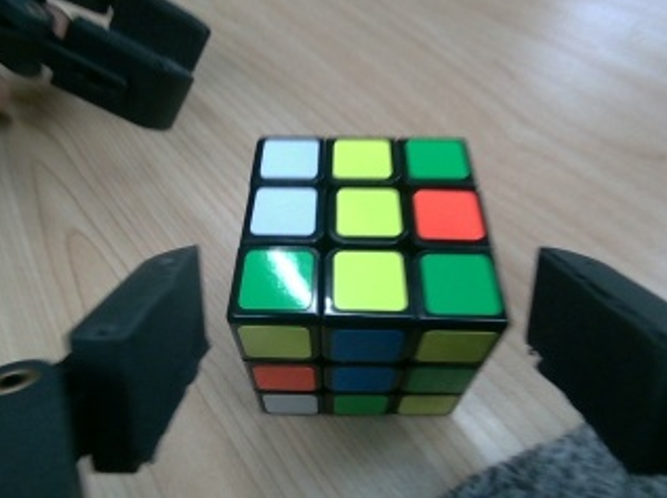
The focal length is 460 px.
How wide do my fingers need to spread to hold the cube? No need to be exact. -> 53 mm
In this picture, how far from the camera is the cube? No need to be exact. -> 93 mm
